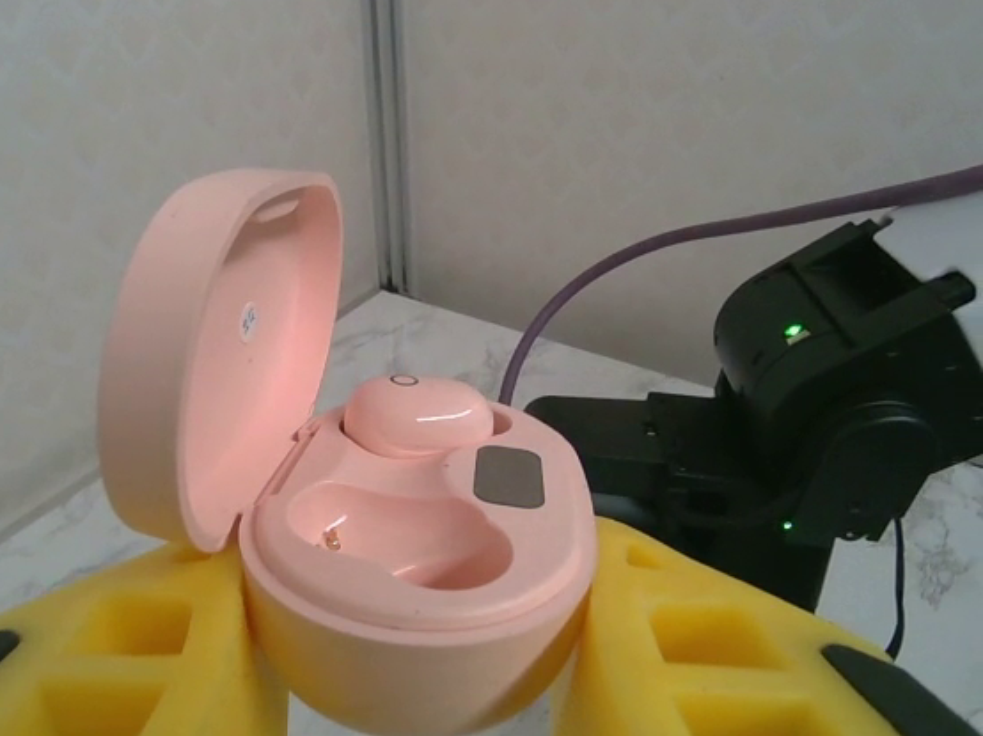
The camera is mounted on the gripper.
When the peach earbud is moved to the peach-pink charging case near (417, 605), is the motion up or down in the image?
Down.

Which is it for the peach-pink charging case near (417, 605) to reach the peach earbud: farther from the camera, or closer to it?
Farther.

